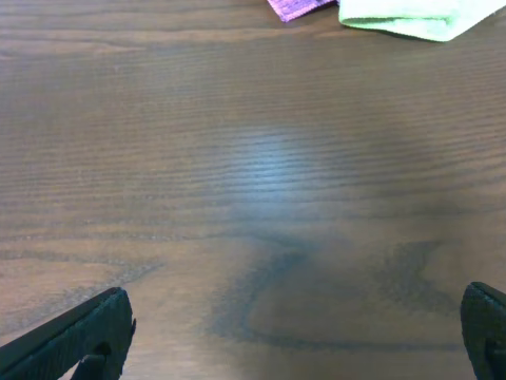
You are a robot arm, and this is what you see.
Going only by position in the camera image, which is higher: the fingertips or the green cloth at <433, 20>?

The green cloth at <433, 20>.

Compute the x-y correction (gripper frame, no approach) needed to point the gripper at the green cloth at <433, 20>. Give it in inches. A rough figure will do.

Right 4 inches / up 3 inches.

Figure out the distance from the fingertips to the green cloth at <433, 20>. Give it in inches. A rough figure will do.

11 inches.

